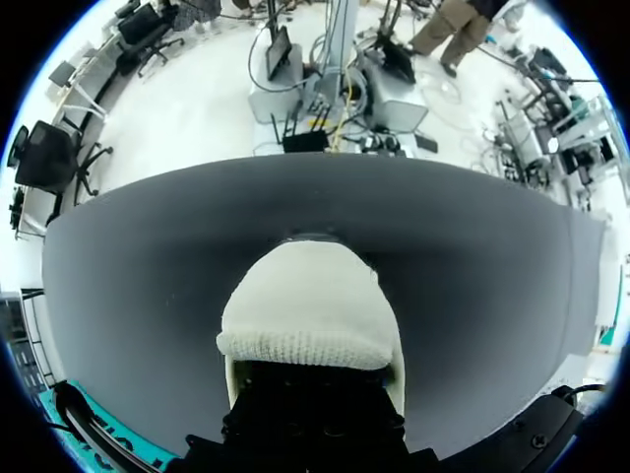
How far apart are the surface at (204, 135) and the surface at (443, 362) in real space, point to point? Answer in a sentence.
The estimated distance from the surface at (443, 362) to the surface at (204, 135) is 135.8 cm.
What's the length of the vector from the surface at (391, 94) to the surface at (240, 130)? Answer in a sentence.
Measured point to point, the surface at (391, 94) and the surface at (240, 130) are 79.5 cm apart.
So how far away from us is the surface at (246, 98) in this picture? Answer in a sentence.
The range from the camera to the surface at (246, 98) is 101.1 cm.
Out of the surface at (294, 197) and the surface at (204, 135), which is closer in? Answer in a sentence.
Of the two, the surface at (294, 197) and the surface at (204, 135), the one nearest the camera is the surface at (294, 197).
